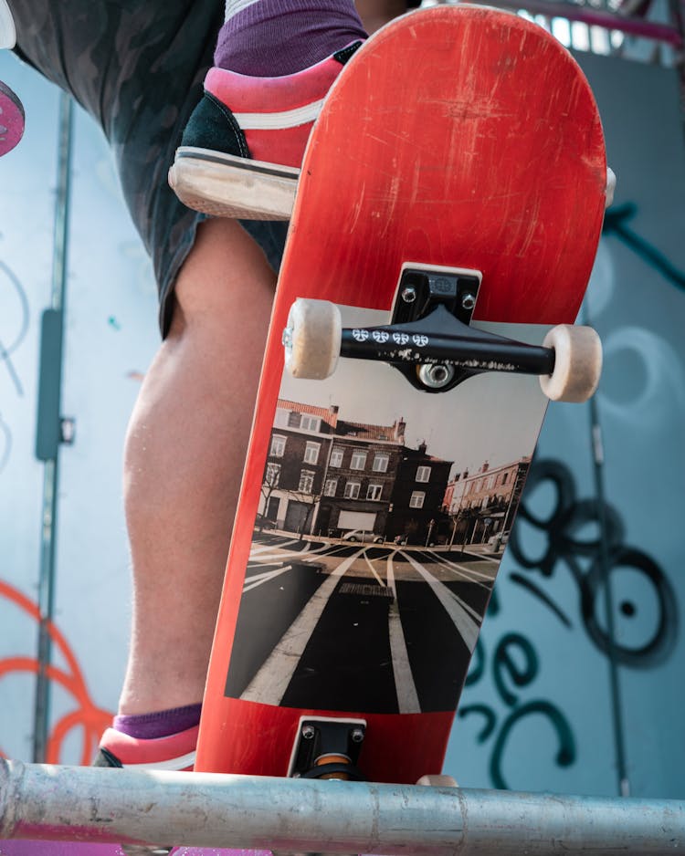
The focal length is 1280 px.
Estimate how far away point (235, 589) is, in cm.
91.9
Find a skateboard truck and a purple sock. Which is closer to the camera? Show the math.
Skateboard truck: at (439, 339), depth ≈ 81.8 cm
Purple sock: at (159, 722), depth ≈ 95.7 cm
Compare the depths: 81.8 < 95.7
Closer: skateboard truck
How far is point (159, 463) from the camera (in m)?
0.965
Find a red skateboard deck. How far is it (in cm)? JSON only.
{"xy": [372, 438], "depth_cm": 91.6}
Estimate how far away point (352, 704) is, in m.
0.962
